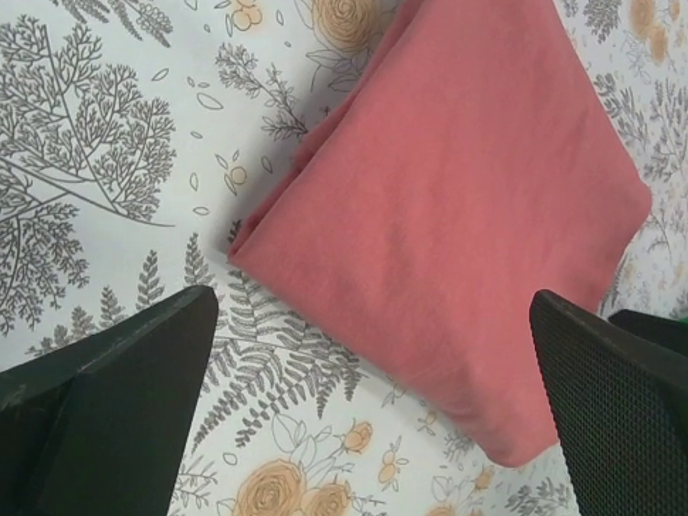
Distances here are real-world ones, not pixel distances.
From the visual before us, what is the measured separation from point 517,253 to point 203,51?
19.1 cm

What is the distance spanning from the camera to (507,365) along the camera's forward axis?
30.2 cm

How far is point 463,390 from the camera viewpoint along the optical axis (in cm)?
28.9

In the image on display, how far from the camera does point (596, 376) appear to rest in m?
0.103

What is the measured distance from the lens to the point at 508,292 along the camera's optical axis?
30.0 cm

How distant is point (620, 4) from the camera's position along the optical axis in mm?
385

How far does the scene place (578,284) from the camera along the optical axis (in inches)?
14.01

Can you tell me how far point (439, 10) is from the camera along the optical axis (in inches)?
9.54

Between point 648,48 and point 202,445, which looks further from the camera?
point 648,48

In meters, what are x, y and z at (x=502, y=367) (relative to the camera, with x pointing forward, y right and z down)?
(0.300, 0.086, 0.059)

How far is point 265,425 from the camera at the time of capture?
268 mm

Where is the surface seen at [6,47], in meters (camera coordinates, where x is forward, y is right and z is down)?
(0.176, -0.106, -0.066)

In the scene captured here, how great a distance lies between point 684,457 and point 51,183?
7.69 inches

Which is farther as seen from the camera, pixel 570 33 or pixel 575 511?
pixel 575 511

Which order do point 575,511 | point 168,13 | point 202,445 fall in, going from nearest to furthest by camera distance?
point 168,13 → point 202,445 → point 575,511

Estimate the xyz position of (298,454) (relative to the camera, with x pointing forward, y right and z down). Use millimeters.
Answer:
(285, -22, 98)

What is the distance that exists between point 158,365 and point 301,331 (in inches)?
6.13

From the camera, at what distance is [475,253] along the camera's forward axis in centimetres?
27.8

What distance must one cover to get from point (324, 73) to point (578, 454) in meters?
0.191

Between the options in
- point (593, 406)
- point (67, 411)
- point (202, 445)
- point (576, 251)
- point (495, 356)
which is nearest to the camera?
point (67, 411)

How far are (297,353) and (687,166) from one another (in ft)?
1.460

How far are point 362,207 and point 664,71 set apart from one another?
36.4cm

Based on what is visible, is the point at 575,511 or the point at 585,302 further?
the point at 575,511
